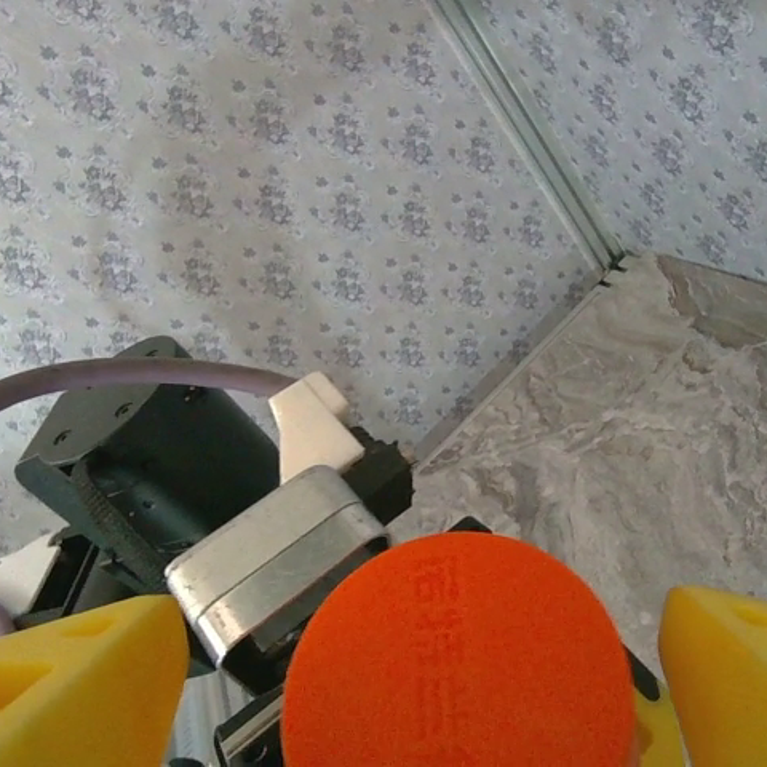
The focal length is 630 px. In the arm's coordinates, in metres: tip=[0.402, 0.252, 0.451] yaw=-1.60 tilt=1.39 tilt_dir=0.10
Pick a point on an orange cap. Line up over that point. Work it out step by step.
Orange cap: at (465, 651)
Where the gripper would land: (423, 620)
Offset right in the image ≈ 0.008 m
Offset up in the image ≈ -0.009 m
Image right, in the arm's axes = (cos(yaw), sin(yaw)) = (cos(-1.60), sin(-1.60)) = (-0.029, -1.000)
Image up, in the arm's axes = (-sin(yaw), cos(yaw)) = (1.000, -0.029)
Move = offset right × image right + offset up × image up = 0.008 × (-0.029, -1.000) + (-0.009) × (1.000, -0.029) = (-0.009, -0.008) m
Target = tip + move = (0.402, 0.252) + (-0.009, -0.008) = (0.393, 0.244) m
Length of the move = √((-0.009)² + (-0.008)²) = 0.012 m
Already lined up (within 0.02 m)? 0.012 < 0.02, so yes
